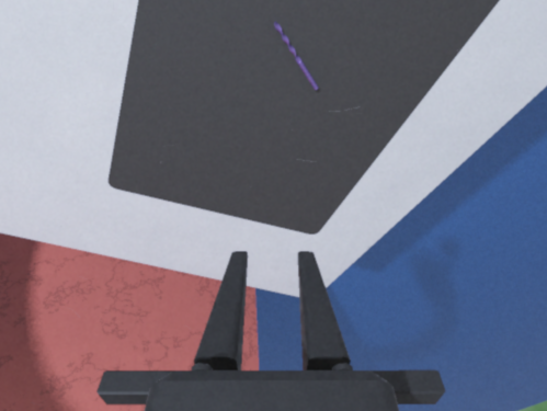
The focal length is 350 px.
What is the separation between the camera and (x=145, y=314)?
603mm

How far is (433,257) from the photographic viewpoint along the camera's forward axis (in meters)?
1.662

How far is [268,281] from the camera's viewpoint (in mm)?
479

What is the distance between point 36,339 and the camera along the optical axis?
1.659 feet

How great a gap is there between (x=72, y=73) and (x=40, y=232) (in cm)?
20.2

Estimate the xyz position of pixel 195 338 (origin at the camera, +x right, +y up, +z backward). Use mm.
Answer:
(-136, -231, -618)

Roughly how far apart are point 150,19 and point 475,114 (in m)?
0.283

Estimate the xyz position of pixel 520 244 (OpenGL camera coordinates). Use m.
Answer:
(1.174, -0.188, -1.648)

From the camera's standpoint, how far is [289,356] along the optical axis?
236.5 centimetres

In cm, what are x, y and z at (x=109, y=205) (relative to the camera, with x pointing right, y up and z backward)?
(-16.8, 0.0, -35.7)

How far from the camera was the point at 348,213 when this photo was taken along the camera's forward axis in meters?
0.393

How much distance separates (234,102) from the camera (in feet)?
0.933

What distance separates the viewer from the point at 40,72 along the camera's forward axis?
0.839ft

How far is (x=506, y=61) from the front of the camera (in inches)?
10.90
